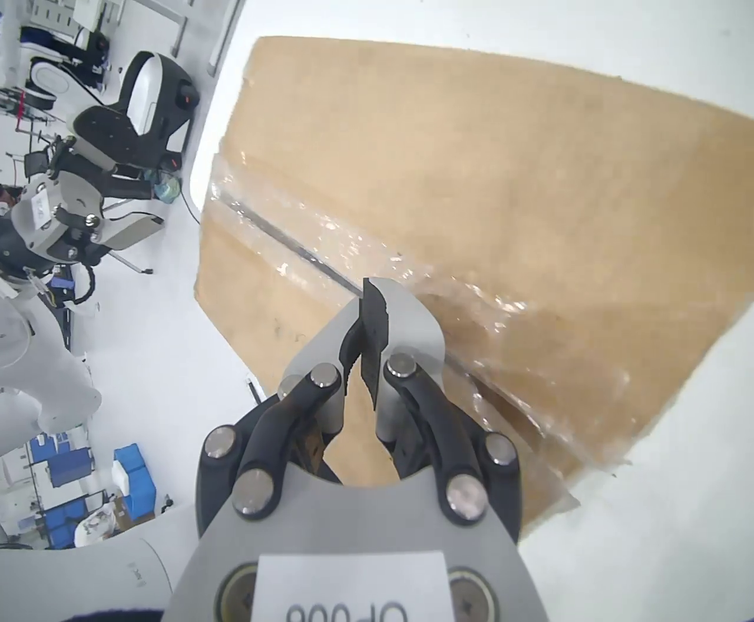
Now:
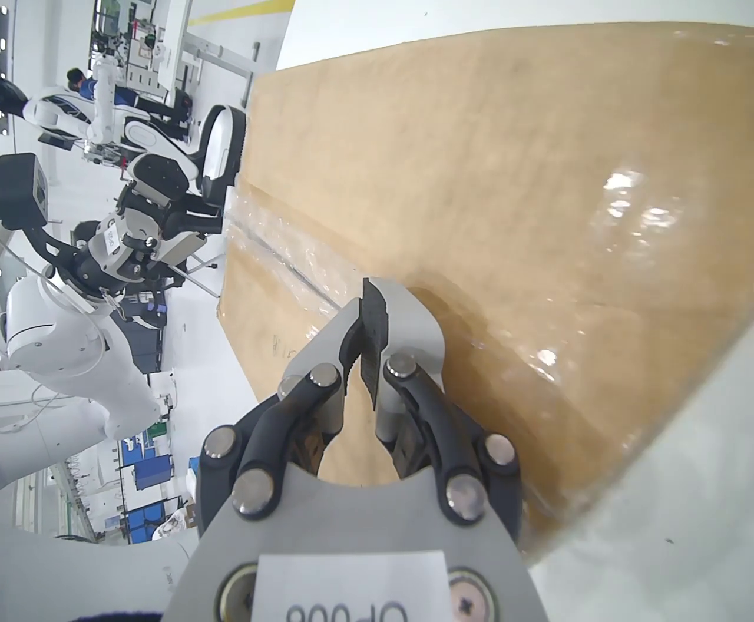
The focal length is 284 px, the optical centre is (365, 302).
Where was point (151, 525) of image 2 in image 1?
[73, 522]
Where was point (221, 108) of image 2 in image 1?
[149, 55]
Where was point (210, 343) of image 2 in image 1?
[132, 324]
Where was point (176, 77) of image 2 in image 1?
[99, 15]
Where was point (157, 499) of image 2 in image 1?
[78, 495]
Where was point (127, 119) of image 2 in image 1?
[34, 60]
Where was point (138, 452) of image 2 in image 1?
[51, 446]
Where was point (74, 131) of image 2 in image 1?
out of view
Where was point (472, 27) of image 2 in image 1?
[474, 27]
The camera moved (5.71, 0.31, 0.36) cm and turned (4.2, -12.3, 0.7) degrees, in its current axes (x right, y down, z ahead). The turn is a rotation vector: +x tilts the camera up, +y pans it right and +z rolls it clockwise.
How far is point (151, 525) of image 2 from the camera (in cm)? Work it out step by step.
In image 1: (73, 522)
Lens distortion: too large to triangulate
Depth ≈ 379.2 cm
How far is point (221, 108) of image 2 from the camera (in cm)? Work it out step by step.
In image 1: (149, 55)
Lens distortion: too large to triangulate
Depth ≈ 185.3 cm
